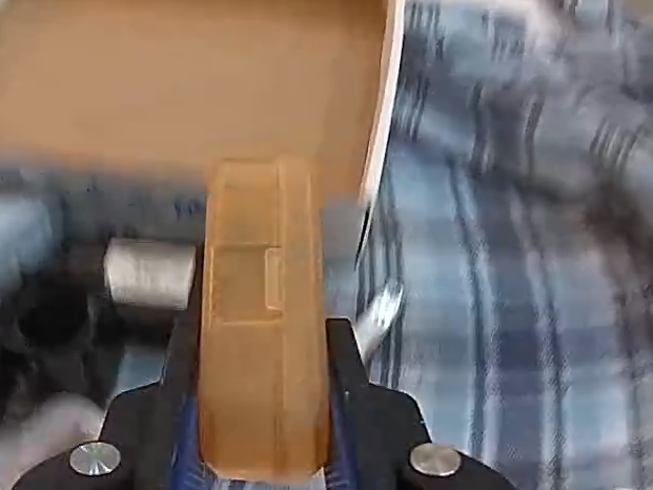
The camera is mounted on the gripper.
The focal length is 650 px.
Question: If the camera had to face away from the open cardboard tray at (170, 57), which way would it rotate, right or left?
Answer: right

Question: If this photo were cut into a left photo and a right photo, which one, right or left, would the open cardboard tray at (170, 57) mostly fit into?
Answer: left

